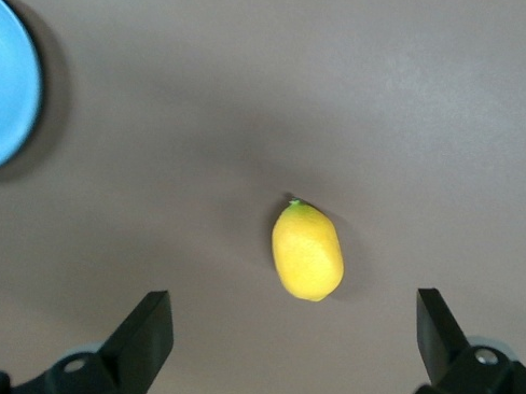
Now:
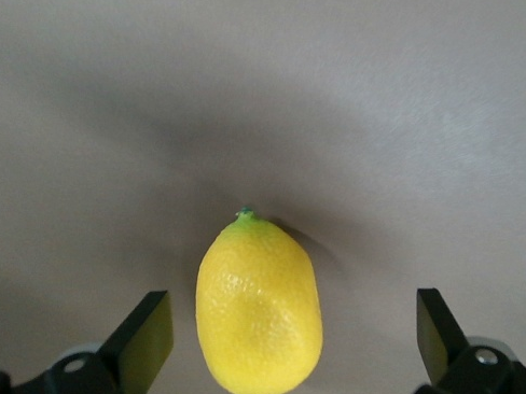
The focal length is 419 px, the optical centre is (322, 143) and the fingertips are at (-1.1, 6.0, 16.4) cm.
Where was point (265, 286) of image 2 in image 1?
[310, 239]
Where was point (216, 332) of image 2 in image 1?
[286, 263]
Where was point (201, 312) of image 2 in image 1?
[277, 253]
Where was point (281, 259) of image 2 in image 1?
[317, 225]
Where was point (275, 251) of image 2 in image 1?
[313, 220]
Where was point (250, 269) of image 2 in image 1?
[301, 230]
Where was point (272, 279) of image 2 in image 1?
[313, 235]
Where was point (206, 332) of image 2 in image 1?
[281, 263]
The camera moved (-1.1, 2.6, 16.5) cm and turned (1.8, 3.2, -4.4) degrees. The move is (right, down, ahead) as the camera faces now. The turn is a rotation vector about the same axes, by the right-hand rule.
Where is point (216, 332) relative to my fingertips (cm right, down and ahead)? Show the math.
In image 1: (286, 263)
Lens distortion: small
With the camera's turn undone = (286, 263) rotated by (-1.8, -3.2, 4.4) degrees = (252, 274)
Shift in y = 274 - 332 = -58 px
Pixels from centre = 274 - 143 = 131 px
Depth = (focal length × move down - pixels from centre × move ahead) / shift = (419 × 2.6 - 131 × 16.5) / (-58) = (1089.4 - 2161.5) / (-58) = -1072.1 / (-58) = 18.5 cm
Right of the camera = (x - centre x) × depth / focal length = (216 - 322) × 18.5 / 419 = -4.7 cm
Down from the camera = (y - centre y) × depth / focal length = (332 - 143) × 18.5 / 419 = 8.3 cm
From the fingertips = (right, down, depth) - fingertips = (-4.7, 8.3, 18.5) - (-1.1, 6.0, 16.4) = (-3.6, 2.3, 2.1) cm
Between the fingers? no
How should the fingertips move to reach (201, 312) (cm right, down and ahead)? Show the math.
In image 1: (277, 253)
Lens distortion: small
With the camera's turn undone = (277, 253) rotated by (-1.8, -3.2, 4.4) degrees = (244, 263)
Shift in y = 263 - 312 = -49 px
Pixels from centre = 263 - 143 = 120 px
Depth = (focal length × move down - pixels from centre × move ahead) / shift = (419 × 2.6 - 120 × 16.5) / (-49) = (1089.4 - 1980) / (-49) = -890.6 / (-49) = 18.2 cm
Right of the camera = (x - centre x) × depth / focal length = (201 - 322) × 18.2 / 419 = -5.3 cm
Down from the camera = (y - centre y) × depth / focal length = (312 - 143) × 18.2 / 419 = 7.3 cm
From the fingertips = (right, down, depth) - fingertips = (-5.3, 7.3, 18.2) - (-1.1, 6.0, 16.4) = (-4.2, 1.3, 1.8) cm
Between the fingers? no
